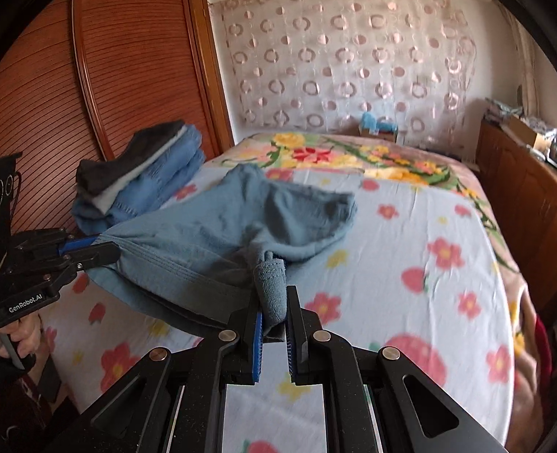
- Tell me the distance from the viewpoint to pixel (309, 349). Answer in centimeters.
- Maybe 7.2 centimeters.
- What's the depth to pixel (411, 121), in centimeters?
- Maybe 152.5 centimeters.
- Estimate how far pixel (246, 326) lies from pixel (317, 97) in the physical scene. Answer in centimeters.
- Approximately 208.0 centimeters.
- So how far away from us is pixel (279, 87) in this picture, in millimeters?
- Somewhere near 1798 millimeters.
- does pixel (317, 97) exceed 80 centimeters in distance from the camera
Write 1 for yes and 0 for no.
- 1
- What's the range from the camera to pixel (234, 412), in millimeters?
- The camera is 123 millimeters from pixel (234, 412).
